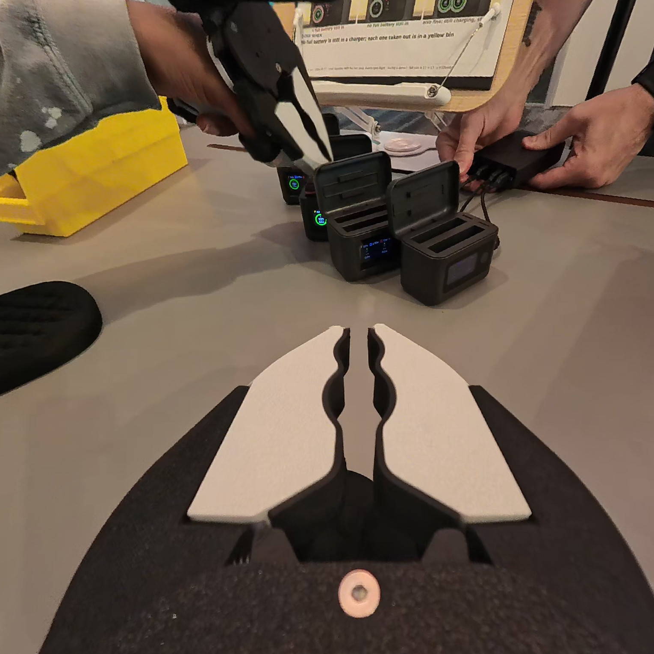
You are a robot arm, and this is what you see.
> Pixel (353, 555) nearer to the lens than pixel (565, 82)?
yes
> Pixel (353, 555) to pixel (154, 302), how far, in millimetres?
295mm
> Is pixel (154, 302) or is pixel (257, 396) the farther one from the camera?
pixel (154, 302)
